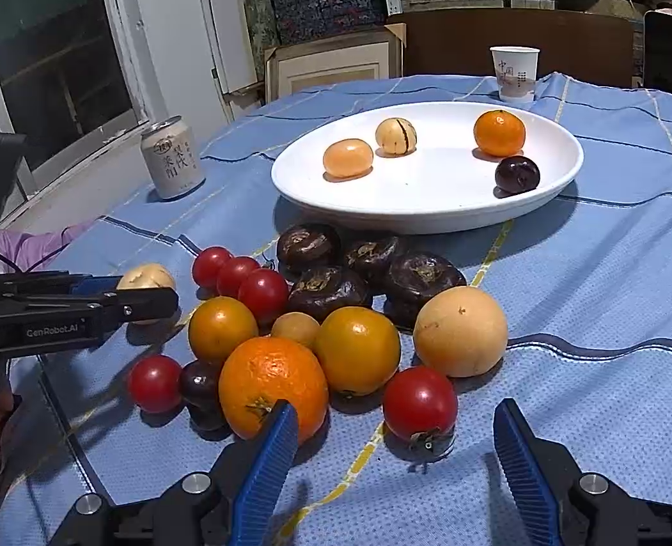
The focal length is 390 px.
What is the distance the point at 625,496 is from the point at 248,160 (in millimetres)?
482

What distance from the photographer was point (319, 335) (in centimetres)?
17.0

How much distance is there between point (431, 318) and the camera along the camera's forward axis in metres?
0.157

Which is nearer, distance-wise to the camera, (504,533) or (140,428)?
(504,533)

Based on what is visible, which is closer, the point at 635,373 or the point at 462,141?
the point at 635,373

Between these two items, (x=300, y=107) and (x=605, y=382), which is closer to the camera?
(x=605, y=382)

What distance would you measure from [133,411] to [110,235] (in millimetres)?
295

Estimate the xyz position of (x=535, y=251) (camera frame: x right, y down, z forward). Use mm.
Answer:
(123, -15, 223)

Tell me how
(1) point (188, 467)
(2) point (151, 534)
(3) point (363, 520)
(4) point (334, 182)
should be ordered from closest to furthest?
(2) point (151, 534) → (3) point (363, 520) → (1) point (188, 467) → (4) point (334, 182)

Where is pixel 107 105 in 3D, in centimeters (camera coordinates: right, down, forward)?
(-89.4, -64.8, 122.9)

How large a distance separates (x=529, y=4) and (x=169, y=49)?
134.2 centimetres

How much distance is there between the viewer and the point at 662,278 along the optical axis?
0.175 m

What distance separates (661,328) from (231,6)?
185.8 centimetres

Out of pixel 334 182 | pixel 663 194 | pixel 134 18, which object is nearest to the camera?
pixel 663 194

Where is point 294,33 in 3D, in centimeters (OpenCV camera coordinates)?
(-23.3, -111.5, 159.3)

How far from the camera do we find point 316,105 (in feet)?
2.157

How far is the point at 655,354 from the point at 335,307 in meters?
0.162

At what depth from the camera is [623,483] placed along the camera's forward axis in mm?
100

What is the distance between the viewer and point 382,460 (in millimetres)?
141

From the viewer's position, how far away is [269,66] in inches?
62.80

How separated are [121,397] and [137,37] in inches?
60.01

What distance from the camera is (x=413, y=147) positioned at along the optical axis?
0.361 m

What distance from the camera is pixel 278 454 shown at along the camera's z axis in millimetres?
98
